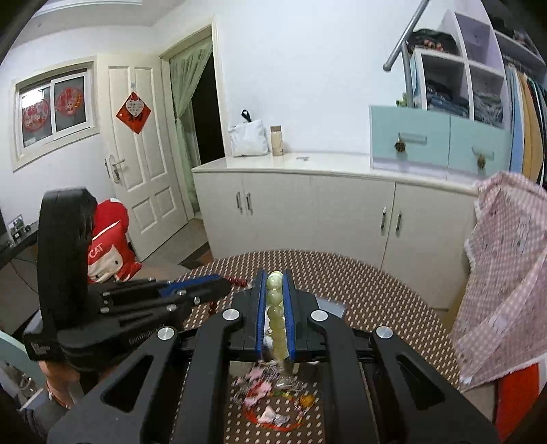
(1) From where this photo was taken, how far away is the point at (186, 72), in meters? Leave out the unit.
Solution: 1.584
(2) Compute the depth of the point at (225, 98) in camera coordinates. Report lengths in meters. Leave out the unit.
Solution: 1.375
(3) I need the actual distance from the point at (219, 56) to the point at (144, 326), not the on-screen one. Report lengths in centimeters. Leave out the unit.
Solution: 179.2
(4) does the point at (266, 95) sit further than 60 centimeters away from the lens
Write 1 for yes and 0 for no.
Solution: 1
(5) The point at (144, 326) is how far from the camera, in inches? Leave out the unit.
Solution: 3.4
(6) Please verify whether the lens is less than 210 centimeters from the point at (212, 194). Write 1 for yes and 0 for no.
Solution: 1
